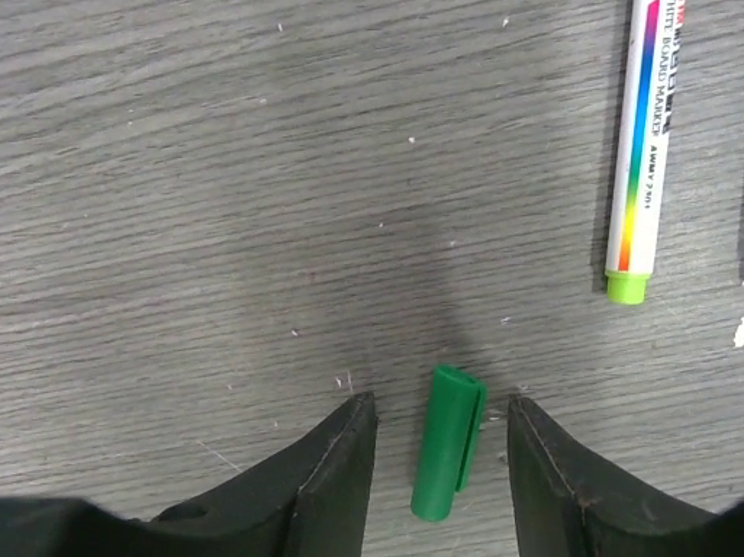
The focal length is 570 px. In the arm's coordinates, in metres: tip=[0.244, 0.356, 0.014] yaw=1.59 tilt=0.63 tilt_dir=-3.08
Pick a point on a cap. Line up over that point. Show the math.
Cap: at (459, 395)
Going straight down, the gripper lands at: (440, 408)
Gap right in the picture: about 0.005 m
Gap up in the picture: about 0.007 m
Picture right, in the arm's axes = (cos(yaw), sin(yaw)) = (cos(1.59), sin(1.59)) = (-0.019, 1.000)
Picture up, in the arm's axes = (-sin(yaw), cos(yaw)) = (-1.000, -0.019)
Move = gap right * picture right + gap up * picture up = 0.005 * (-0.019, 1.000) + 0.007 * (-1.000, -0.019) = (-0.007, 0.005) m
Goal = tip + move = (0.244, 0.356) + (-0.007, 0.005) = (0.237, 0.361) m
Distance to move = sqrt((-0.007)^2 + 0.005^2) = 0.009 m
Lined up before moving (within 0.02 m)? 0.009 < 0.02, so yes
